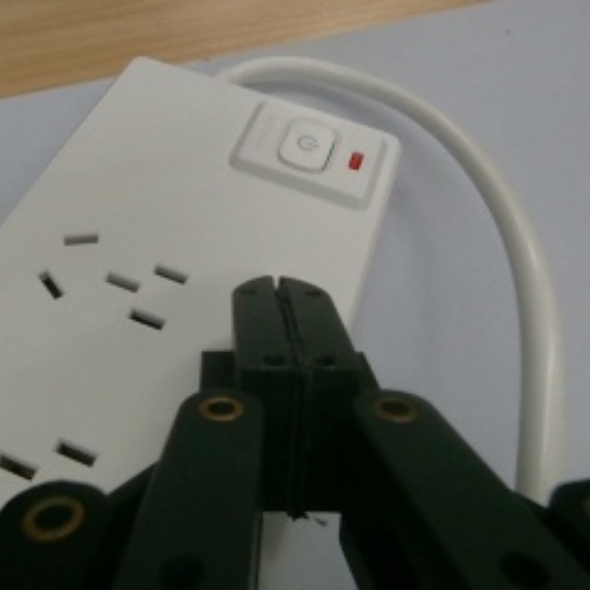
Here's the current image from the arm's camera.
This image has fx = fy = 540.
**Measured against the power button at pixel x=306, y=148, does the power strip sit left or right in the frame?**
left

**Would the gripper, opening to 25 millimeters, be too small for the power button? Return a boolean.**
False

